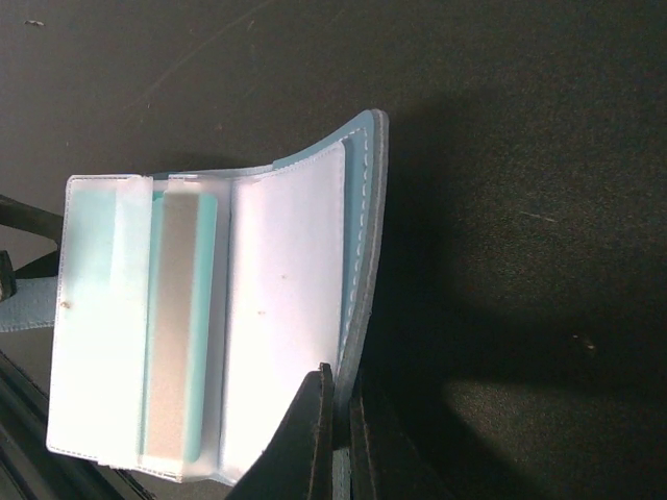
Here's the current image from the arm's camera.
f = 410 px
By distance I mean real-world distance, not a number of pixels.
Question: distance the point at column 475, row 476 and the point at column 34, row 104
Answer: 32 cm

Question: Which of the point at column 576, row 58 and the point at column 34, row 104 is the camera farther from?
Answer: the point at column 34, row 104

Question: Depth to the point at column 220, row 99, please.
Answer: 15 cm

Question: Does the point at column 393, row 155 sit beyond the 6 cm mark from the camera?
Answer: yes

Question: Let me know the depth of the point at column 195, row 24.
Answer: 16 cm

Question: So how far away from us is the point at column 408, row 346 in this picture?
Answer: 10 cm

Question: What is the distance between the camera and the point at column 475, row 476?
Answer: 9 cm

